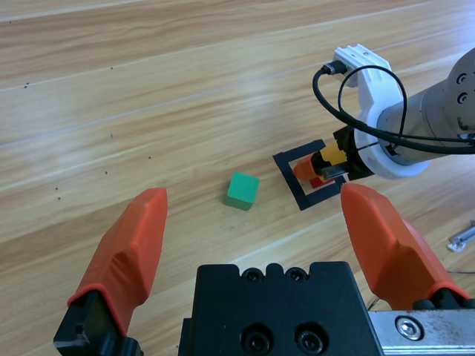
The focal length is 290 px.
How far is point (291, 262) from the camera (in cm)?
43.2
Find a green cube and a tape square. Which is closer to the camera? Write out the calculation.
Green cube: pixel (243, 190), depth: about 41.8 cm
Tape square: pixel (287, 168), depth: about 49.0 cm
Depths: 41.8 < 49.0
Closer to the camera: green cube
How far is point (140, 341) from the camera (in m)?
0.363
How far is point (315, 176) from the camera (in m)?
0.448
